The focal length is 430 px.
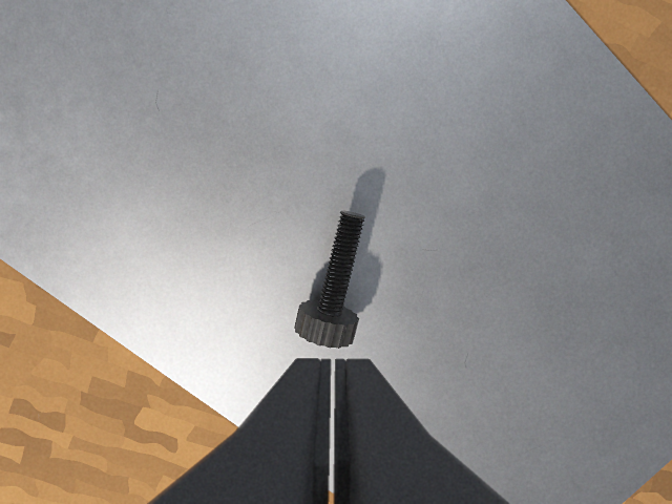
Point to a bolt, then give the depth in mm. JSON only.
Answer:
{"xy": [329, 313], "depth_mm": 194}

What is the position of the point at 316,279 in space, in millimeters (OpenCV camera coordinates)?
(-10, 14, 210)

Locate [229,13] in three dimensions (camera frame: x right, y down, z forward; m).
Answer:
(-0.046, -0.102, 0.182)

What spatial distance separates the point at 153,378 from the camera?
0.717 ft

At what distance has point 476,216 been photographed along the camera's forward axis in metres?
0.207

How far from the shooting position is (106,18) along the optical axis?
18.0 cm

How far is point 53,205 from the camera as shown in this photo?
0.643ft

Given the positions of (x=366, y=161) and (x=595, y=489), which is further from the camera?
(x=595, y=489)

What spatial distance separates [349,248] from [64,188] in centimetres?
13.3

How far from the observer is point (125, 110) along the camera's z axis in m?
0.189

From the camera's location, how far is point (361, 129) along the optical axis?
19.6 centimetres

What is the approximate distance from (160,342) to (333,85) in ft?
0.491

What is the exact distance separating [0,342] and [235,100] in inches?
6.54

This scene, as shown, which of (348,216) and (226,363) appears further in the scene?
(226,363)

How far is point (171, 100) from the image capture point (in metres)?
0.189

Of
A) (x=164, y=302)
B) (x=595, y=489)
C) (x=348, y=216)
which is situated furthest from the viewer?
(x=595, y=489)

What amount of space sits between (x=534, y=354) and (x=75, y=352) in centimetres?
23.6

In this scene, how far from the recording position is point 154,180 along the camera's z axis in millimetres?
196
